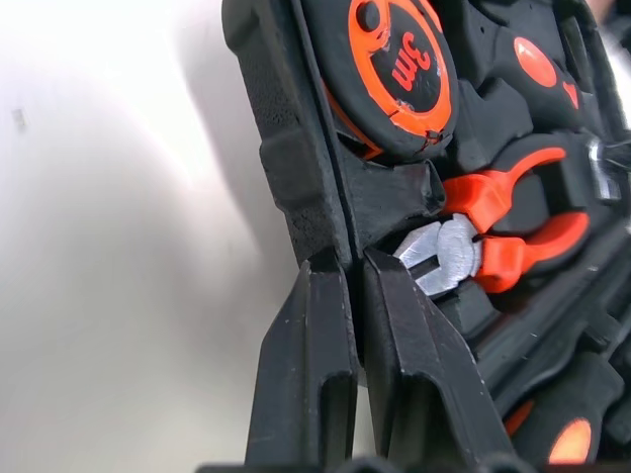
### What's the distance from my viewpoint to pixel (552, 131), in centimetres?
17.2

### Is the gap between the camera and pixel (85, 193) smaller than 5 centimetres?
no

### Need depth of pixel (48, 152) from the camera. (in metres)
0.109

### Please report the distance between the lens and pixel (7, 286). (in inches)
3.6

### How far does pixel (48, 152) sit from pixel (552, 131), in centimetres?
18.9

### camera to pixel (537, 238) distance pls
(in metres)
0.151

